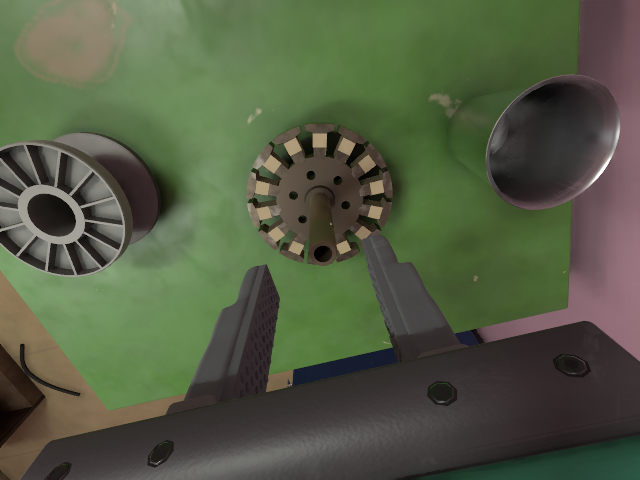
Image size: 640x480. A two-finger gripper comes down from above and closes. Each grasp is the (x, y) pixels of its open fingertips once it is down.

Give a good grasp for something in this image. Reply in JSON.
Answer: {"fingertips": [[273, 221], [368, 239]]}

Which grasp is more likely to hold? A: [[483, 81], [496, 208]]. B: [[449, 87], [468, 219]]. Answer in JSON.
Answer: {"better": "A", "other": "slips"}

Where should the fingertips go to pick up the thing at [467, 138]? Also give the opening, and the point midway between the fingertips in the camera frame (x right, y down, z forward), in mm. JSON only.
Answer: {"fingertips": [[492, 206], [554, 64]], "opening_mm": 90, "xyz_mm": [130, -64, 214]}

